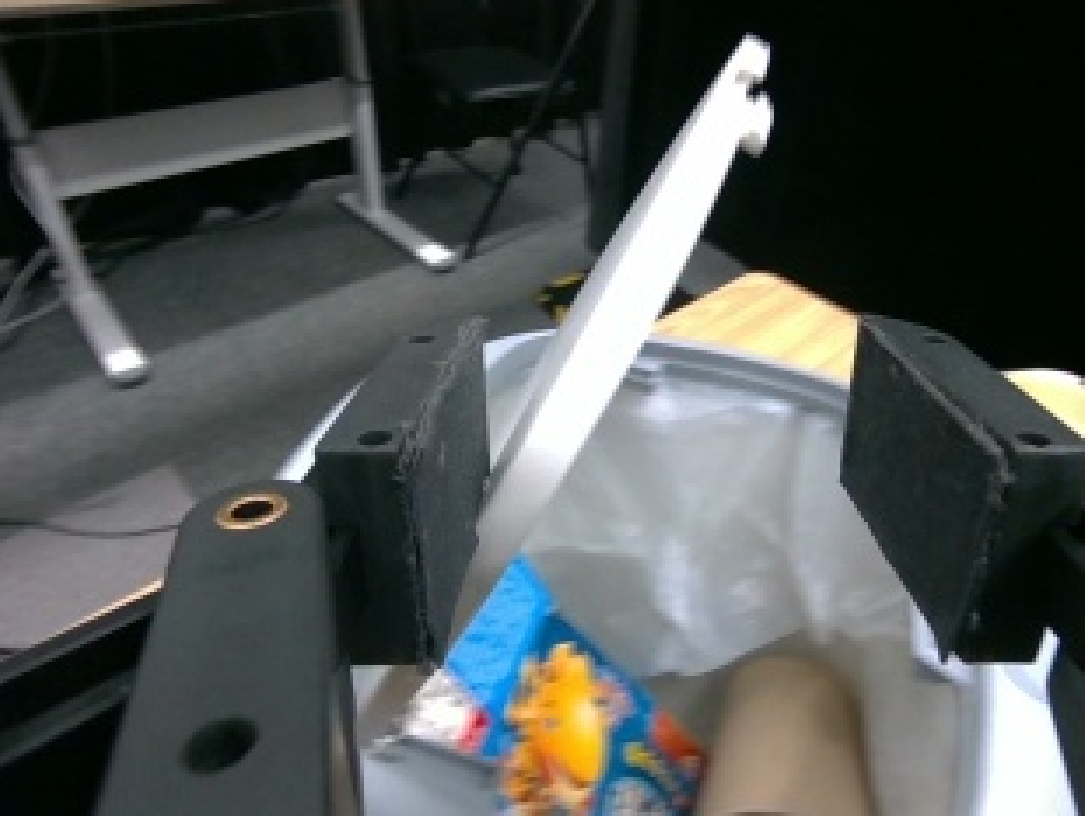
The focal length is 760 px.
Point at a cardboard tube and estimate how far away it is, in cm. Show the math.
Pixel: (785, 765)
Edge pixels: (719, 737), (859, 737)
Apparent size = 859 − 719 = 140 px
Real size ≈ 5.3 cm
Distance from the camera = focal length × real size ÷ apparent size = 760 × 5.3 ÷ 140 = 28.8 cm
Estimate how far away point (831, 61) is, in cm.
124.2
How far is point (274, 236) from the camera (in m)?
2.103
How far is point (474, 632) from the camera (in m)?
0.240
